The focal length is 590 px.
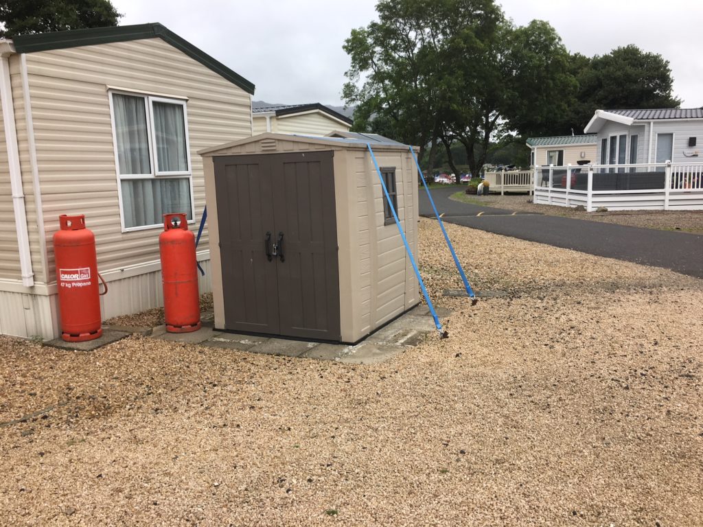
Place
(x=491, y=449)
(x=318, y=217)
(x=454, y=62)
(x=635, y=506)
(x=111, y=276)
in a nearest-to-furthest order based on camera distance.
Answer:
(x=635, y=506) → (x=491, y=449) → (x=318, y=217) → (x=111, y=276) → (x=454, y=62)

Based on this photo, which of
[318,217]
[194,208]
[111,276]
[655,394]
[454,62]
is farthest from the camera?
[454,62]

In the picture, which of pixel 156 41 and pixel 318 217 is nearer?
pixel 318 217

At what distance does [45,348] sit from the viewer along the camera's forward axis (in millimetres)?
5797

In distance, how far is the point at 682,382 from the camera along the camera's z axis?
4.65 meters

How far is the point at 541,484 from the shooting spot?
10.5ft

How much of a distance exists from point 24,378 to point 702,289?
7.97 metres

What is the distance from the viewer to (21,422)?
4203mm

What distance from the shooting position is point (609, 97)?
4603 cm

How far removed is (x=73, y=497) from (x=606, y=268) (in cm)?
841

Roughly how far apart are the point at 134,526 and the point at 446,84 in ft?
137

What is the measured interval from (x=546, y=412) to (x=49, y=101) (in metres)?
5.40

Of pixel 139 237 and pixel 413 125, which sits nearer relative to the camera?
pixel 139 237

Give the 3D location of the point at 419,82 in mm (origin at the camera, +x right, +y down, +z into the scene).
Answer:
(5086, -13607, 44656)

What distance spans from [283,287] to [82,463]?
2.66 meters

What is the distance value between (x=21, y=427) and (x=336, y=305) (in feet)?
8.97

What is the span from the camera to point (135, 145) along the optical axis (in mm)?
6945

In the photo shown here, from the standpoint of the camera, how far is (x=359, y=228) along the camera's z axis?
5.55m

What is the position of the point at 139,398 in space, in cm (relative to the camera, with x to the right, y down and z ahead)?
(-163, 104, 457)

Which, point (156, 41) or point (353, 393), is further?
point (156, 41)

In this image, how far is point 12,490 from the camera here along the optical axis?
3277mm

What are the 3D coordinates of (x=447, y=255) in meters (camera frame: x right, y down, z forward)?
(1.80, -0.15, 11.16)

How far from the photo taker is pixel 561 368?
5.00 meters
